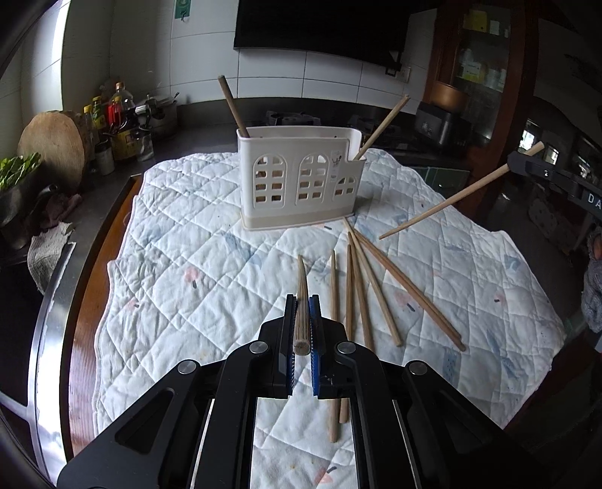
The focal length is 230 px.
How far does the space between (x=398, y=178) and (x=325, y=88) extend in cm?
79.9

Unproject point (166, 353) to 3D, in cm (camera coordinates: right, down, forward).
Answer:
(-14.2, 11.5, 19.0)

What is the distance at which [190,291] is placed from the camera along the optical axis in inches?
9.99

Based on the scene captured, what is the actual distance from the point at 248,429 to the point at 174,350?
8.10 inches

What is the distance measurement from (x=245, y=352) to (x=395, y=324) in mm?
223

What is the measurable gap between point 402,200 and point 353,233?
200 mm

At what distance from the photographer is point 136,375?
0.532ft

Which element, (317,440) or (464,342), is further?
(464,342)

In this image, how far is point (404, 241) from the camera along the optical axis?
1.203ft

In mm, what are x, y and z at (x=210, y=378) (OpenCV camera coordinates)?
(-31, 46, 64)

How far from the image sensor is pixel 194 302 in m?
0.24

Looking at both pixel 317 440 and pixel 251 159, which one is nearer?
pixel 317 440

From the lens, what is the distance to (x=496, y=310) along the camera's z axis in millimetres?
261

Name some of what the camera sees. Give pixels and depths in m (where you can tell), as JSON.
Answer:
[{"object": "white utensil holder", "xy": [301, 181], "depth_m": 0.316}, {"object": "quilted cloth", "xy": [188, 241], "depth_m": 0.317}, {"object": "chopstick", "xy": [301, 290]}]

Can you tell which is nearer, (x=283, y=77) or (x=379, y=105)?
(x=283, y=77)

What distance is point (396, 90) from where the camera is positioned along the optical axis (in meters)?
1.12

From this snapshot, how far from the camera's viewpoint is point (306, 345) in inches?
3.22

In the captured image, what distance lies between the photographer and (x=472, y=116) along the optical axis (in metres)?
0.95
